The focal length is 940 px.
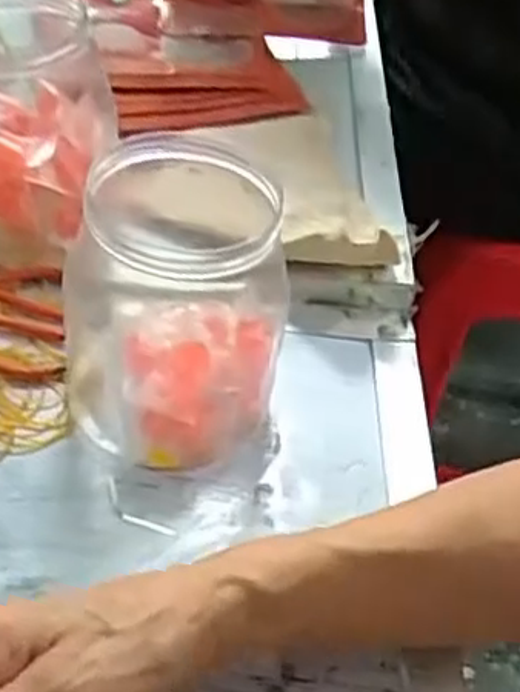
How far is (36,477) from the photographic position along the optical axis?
1.448 ft

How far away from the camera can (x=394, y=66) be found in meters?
0.832

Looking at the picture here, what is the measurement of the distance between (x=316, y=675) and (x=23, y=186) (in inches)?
11.42

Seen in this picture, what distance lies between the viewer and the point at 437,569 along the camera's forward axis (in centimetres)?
35.4

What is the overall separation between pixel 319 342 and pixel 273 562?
20.3 cm

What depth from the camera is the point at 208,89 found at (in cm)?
64.9

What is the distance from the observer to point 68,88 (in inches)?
20.20

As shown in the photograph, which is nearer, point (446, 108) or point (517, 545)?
point (517, 545)

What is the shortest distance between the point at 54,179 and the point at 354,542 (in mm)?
265

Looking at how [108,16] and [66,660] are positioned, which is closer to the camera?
[66,660]

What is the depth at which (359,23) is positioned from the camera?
741 mm

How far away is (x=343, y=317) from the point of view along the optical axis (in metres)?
0.541

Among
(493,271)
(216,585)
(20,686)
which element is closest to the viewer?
(20,686)

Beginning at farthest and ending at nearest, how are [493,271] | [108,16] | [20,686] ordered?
[493,271] > [108,16] > [20,686]

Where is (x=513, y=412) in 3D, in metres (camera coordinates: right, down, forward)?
(0.362, 0.096, 1.330)

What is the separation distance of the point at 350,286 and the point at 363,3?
30.8 cm

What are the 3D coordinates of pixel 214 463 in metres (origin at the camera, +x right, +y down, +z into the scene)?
(-0.022, 0.058, 0.454)

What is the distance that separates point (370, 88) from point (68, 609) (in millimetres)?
498

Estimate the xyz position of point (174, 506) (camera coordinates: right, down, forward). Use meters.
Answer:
(-0.040, 0.075, 0.435)

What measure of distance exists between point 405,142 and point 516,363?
58.4 centimetres

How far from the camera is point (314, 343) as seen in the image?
52.7 cm

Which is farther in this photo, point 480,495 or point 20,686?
point 480,495

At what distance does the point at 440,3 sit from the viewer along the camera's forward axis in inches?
31.92
